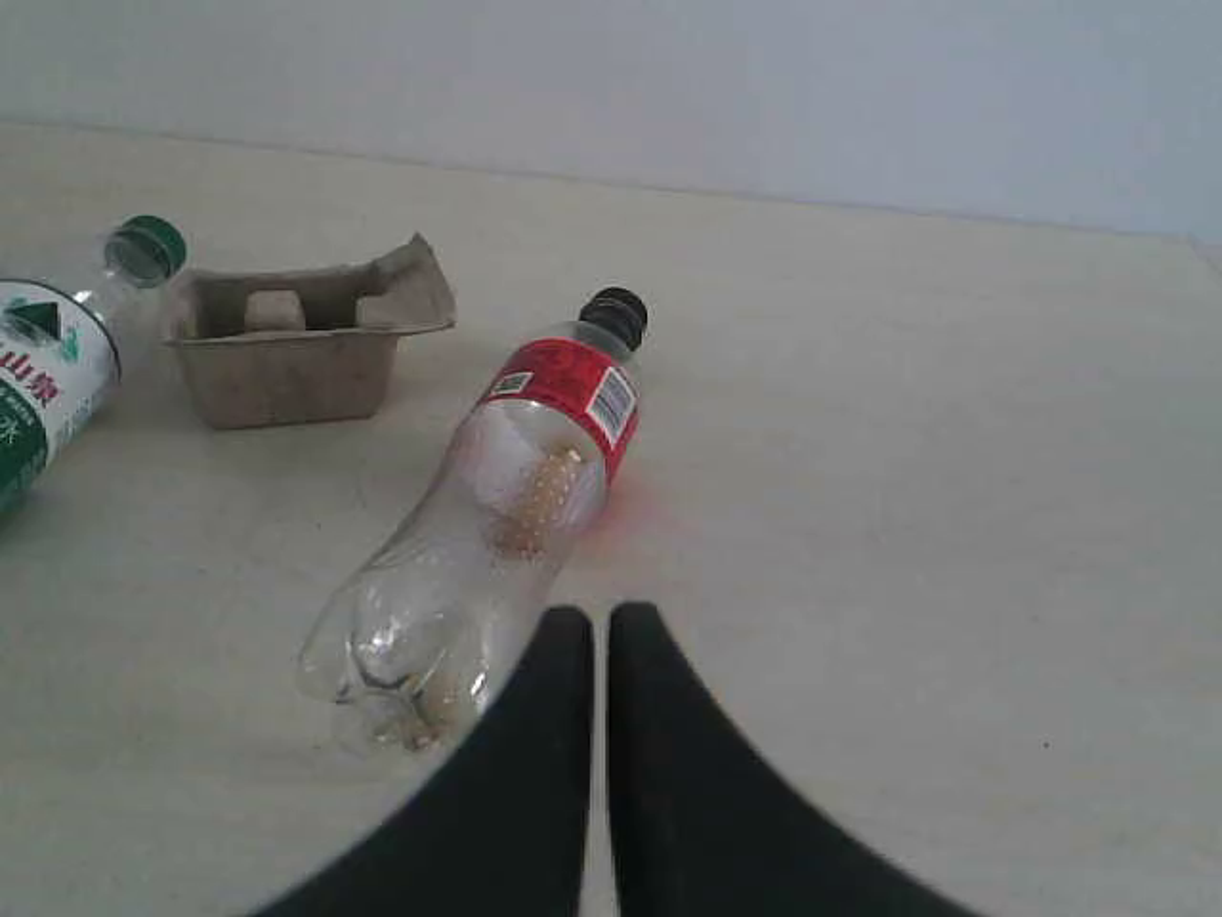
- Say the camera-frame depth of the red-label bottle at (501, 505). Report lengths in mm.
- 328 millimetres
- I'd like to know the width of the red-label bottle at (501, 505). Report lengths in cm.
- 6 centimetres
